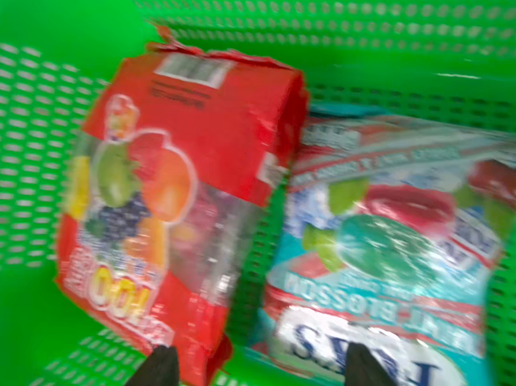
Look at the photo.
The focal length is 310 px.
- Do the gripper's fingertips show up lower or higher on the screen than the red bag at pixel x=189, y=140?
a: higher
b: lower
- b
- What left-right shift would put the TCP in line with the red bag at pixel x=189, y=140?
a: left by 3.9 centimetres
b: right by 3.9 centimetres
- a
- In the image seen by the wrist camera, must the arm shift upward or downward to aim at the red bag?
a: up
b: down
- a
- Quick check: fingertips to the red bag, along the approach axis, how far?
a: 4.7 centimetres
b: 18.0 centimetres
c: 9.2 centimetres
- c
